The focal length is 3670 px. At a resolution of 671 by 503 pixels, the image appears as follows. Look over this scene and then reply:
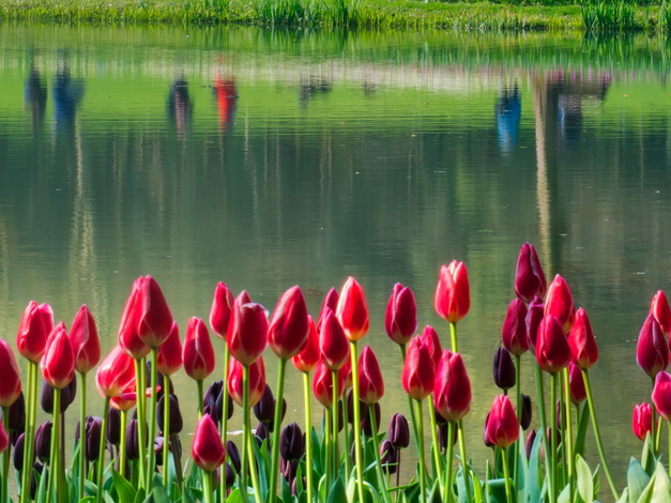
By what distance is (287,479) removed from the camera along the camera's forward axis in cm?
774

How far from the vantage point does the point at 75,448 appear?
23.2ft

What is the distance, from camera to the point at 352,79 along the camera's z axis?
126ft

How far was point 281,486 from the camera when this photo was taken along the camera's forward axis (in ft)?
23.3

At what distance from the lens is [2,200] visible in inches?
828

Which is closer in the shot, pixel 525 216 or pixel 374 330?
pixel 374 330

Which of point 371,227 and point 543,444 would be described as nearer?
point 543,444

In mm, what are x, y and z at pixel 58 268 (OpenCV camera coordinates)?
(-1255, 75, 16587)

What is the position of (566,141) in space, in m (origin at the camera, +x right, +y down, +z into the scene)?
(1.70, -0.81, 27.01)

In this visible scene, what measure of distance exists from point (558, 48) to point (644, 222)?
90.8 feet

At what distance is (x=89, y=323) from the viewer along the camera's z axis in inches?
222

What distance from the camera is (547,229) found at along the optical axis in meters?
19.1

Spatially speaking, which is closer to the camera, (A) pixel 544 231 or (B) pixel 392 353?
(B) pixel 392 353

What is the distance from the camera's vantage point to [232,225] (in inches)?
758

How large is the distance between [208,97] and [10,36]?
19335mm

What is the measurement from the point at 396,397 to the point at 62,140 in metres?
15.5

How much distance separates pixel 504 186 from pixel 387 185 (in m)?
0.71

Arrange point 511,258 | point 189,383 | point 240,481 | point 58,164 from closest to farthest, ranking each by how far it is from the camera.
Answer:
1. point 240,481
2. point 189,383
3. point 511,258
4. point 58,164

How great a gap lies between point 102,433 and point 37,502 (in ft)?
1.99

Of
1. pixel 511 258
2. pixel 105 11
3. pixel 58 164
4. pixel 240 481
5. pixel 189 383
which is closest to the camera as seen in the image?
pixel 240 481

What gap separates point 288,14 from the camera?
188 feet

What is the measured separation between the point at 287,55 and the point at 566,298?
1541 inches

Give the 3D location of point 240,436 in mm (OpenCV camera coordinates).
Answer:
(-275, 532, 10573)
